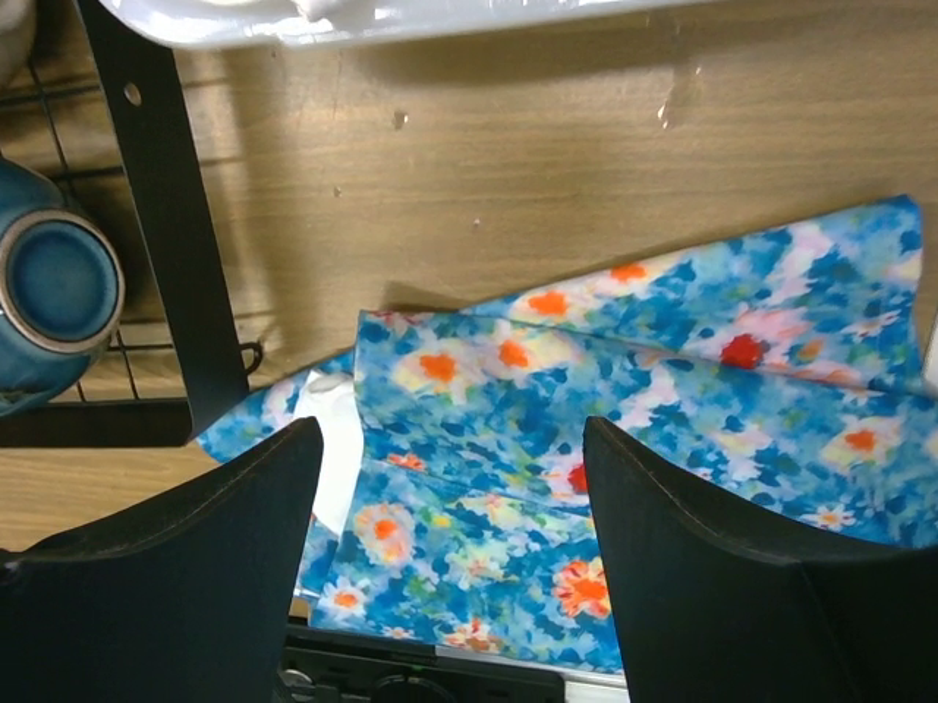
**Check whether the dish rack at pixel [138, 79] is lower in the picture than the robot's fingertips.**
No.

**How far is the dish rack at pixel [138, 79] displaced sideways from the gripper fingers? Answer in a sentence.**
Lining my fingers up with the dish rack takes a sideways move of 0.128 m left.

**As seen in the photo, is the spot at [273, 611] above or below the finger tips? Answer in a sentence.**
In the photo, the spot at [273, 611] is below the finger tips.

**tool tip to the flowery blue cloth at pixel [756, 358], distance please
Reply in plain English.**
Straight-line range from the fingertips to the flowery blue cloth: 0.189 m.

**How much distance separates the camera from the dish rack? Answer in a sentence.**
The dish rack lies at roughly 0.230 m from the camera.

